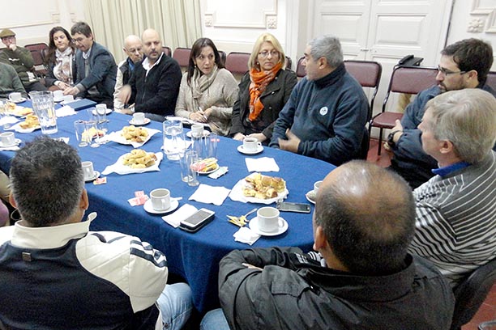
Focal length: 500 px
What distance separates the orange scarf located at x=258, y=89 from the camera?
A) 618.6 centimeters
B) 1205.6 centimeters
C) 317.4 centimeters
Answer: C)
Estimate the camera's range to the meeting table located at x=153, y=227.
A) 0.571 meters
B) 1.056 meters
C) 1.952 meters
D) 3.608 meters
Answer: C)
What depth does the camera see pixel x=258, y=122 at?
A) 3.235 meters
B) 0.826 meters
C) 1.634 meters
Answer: A)
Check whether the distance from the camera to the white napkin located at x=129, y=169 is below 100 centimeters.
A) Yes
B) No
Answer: B)
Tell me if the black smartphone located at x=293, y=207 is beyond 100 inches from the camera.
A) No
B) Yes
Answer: A)
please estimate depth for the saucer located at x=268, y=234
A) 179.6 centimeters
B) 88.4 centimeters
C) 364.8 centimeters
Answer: A)
